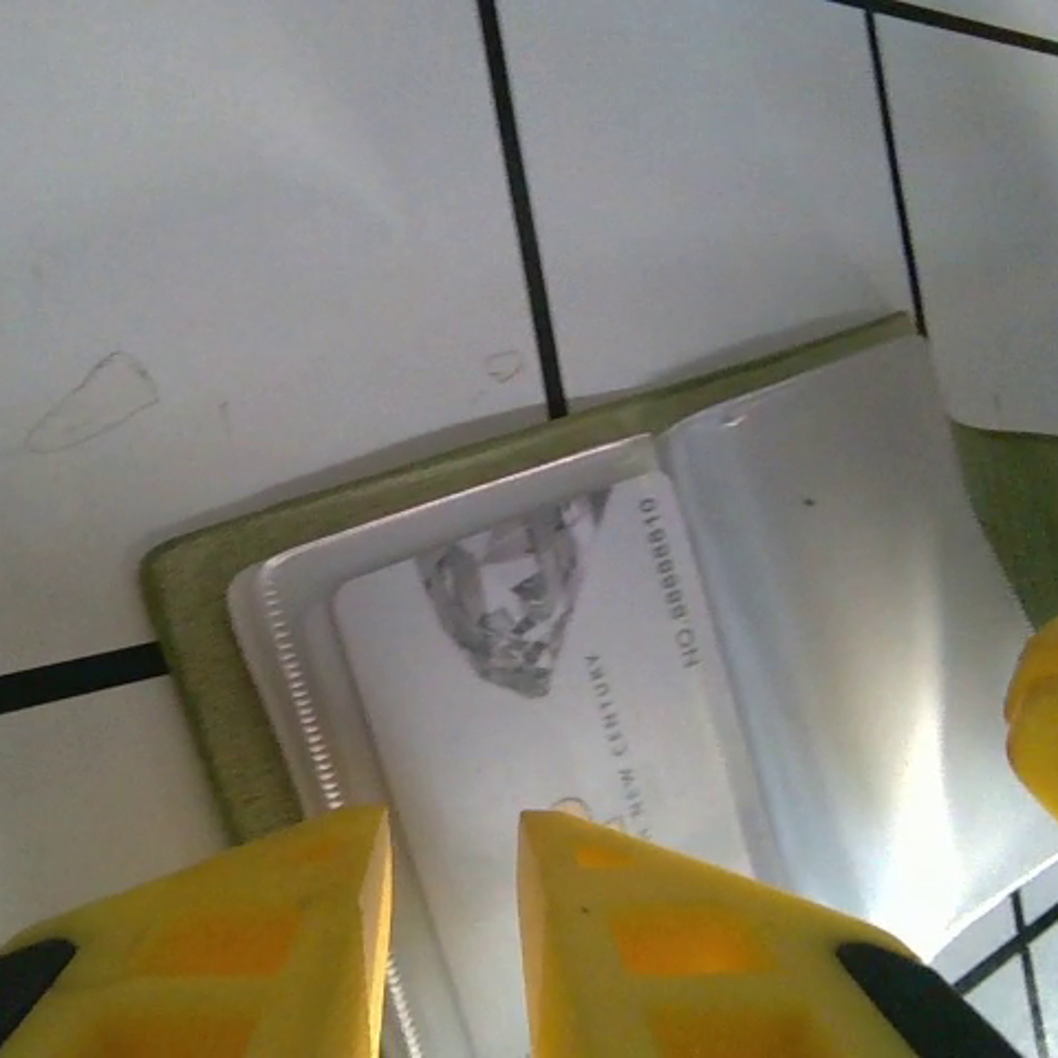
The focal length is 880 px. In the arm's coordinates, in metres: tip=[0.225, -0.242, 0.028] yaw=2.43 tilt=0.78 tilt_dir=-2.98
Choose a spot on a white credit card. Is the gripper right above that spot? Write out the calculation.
White credit card: pixel (554, 706)
Spot straight below the gripper: (386, 825)
Error right in the image ≈ 0.022 m
Error up in the image ≈ 0.013 m
Image right, in the arm's axes = (cos(yaw), sin(yaw)) = (cos(2.43), sin(2.43)) = (-0.757, 0.653)
Image up, in the arm's axes = (-sin(yaw), cos(yaw)) = (-0.653, -0.757)
Move = error right · image right + error up · image up = 0.022 · (-0.757, 0.653) + 0.013 · (-0.653, -0.757) = (-0.025, 0.005) m
Goal = tip + move = (0.225, -0.242) + (-0.025, 0.005) = (0.200, -0.237) m
Length of the move = √((-0.025)² + 0.005²) = 0.025 m
Lined up (within 0.02 m)? 0.025 ≥ 0.02, so no
